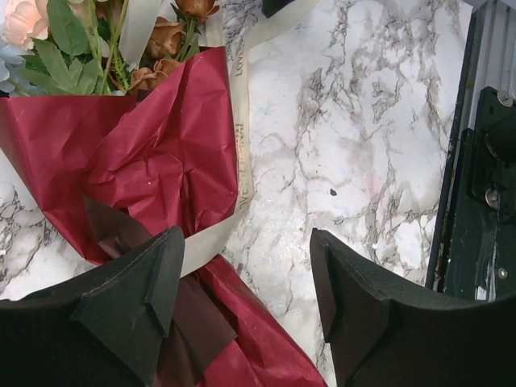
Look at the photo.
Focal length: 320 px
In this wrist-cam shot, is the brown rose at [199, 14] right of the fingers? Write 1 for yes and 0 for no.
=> 0
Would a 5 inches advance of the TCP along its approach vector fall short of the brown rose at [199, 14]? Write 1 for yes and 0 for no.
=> 1
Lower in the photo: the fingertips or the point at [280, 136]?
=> the fingertips
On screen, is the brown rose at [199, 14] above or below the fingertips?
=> above
